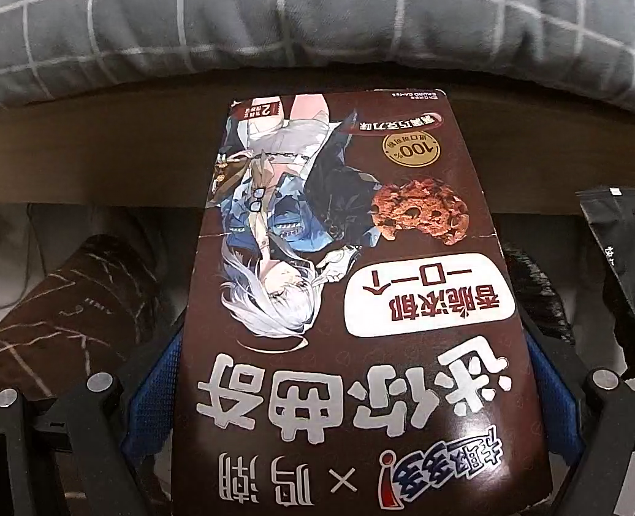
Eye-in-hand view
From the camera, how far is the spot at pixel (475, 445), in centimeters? I'd estimate 7cm.
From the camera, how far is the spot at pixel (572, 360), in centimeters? I'd estimate 8cm.
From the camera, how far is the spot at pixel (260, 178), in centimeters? I'd estimate 12cm.
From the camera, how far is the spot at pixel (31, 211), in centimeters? I'd estimate 60cm.
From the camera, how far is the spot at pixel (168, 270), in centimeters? I'd estimate 59cm.
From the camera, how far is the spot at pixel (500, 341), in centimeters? I'd estimate 8cm.
